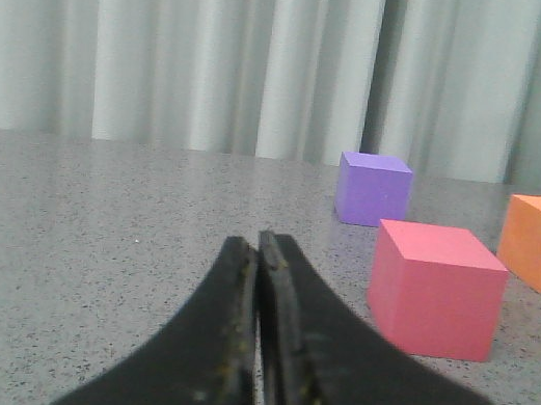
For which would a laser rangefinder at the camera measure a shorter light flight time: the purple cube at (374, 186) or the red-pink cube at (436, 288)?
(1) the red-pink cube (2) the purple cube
1
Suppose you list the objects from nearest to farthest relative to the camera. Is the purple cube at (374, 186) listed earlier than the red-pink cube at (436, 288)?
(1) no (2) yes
1
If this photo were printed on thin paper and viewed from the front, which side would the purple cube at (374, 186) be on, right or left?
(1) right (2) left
1
